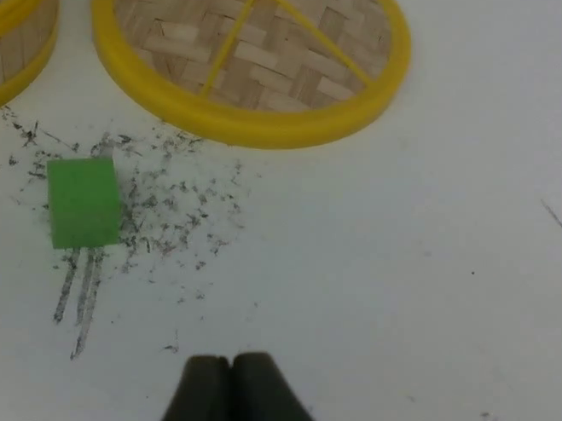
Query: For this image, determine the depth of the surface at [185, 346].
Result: About 38.0 centimeters
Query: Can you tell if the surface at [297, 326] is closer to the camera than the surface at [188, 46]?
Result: Yes
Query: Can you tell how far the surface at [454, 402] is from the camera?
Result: About 39.5 centimeters
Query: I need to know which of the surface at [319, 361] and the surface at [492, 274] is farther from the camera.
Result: The surface at [492, 274]
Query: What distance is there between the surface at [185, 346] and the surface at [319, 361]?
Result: About 6.8 centimeters
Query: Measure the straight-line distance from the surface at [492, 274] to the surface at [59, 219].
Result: About 24.3 centimeters
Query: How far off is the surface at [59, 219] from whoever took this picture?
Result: About 38.3 centimeters
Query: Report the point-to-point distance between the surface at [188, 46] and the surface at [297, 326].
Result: About 19.5 centimeters
